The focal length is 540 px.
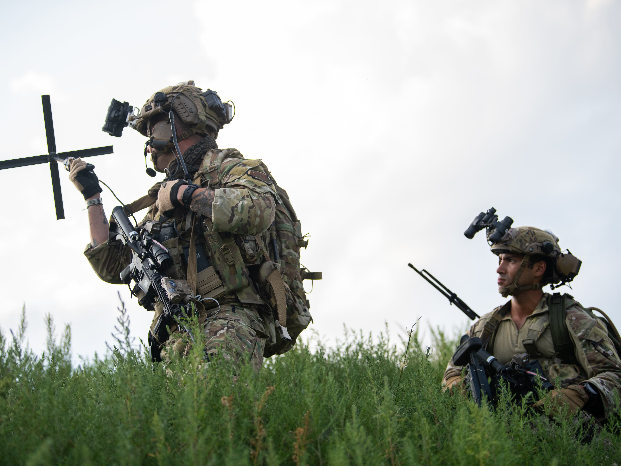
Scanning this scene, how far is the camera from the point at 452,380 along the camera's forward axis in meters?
4.81

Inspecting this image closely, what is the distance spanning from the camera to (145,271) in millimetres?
3856

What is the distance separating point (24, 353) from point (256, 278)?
1582mm

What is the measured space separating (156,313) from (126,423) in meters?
1.57

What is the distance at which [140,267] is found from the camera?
13.0ft

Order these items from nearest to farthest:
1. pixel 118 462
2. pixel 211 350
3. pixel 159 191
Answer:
pixel 118 462, pixel 211 350, pixel 159 191

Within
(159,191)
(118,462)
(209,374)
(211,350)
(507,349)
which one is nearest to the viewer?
(118,462)

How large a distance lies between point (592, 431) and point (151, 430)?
10.9 ft

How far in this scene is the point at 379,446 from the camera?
111 inches

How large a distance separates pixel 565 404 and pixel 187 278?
2604 millimetres

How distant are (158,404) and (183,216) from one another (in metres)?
1.56

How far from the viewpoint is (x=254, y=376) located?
3113 mm

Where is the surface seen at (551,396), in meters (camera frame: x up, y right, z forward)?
(-1.08, 1.59, 3.57)

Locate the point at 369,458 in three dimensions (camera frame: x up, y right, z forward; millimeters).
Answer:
(-1018, 269, 2438)

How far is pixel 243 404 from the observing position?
267cm

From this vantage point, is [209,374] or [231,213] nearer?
[209,374]

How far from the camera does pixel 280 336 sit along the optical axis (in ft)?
13.2

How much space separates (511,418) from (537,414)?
0.96 ft

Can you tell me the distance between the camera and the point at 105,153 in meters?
5.11

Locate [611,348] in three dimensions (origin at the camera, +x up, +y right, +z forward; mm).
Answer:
(-939, 2444, 4373)

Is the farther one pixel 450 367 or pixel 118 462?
pixel 450 367

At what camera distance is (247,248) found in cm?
392

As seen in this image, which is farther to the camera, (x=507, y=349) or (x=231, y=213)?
(x=507, y=349)
